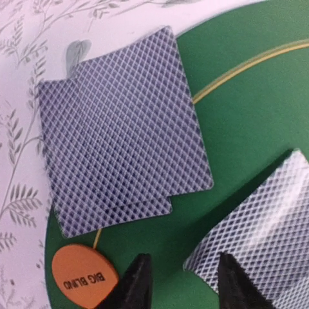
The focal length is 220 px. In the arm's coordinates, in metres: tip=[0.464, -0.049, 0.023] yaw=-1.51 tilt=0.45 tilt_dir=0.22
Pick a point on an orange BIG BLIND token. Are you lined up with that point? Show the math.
Orange BIG BLIND token: pixel (83, 279)
Where the gripper would land: (187, 248)
Gap right in the image ≈ -0.064 m
Gap up in the image ≈ -0.028 m
Image right, in the arm's axes = (cos(yaw), sin(yaw)) = (cos(-1.51), sin(-1.51)) = (0.061, -0.998)
Image up, in the arm's axes = (-sin(yaw), cos(yaw)) = (0.998, 0.061)
Move = gap right × image right + gap up × image up = -0.064 × (0.061, -0.998) + (-0.028) × (0.998, 0.061) = (-0.032, 0.062) m
Goal = tip + move = (0.464, -0.049) + (-0.032, 0.062) = (0.432, 0.013) m
Distance to move = √((-0.032)² + 0.062²) = 0.070 m
Lined up (within 0.02 m)? 0.070 ≥ 0.02, so no
